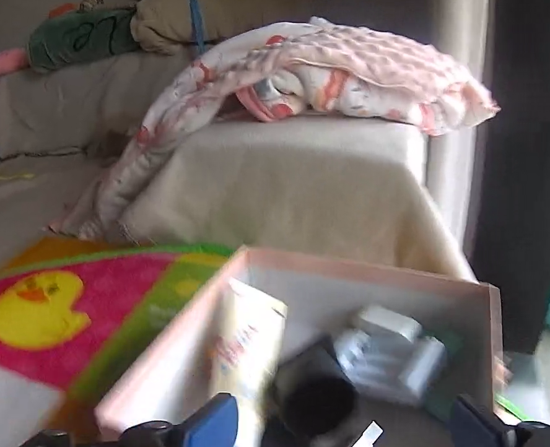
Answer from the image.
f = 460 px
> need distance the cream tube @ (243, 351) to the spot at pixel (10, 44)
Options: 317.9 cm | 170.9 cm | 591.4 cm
170.9 cm
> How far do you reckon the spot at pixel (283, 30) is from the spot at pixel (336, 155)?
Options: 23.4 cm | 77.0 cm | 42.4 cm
23.4 cm
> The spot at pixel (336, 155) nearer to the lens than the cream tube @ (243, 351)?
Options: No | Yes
No
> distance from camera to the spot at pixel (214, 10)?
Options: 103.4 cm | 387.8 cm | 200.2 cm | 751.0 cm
103.4 cm
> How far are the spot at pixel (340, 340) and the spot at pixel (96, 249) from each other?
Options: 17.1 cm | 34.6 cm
34.6 cm
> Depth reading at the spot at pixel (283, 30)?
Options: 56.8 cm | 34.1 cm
56.8 cm
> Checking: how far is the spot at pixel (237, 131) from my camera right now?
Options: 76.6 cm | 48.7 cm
48.7 cm
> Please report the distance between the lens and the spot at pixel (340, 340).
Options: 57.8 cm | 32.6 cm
32.6 cm
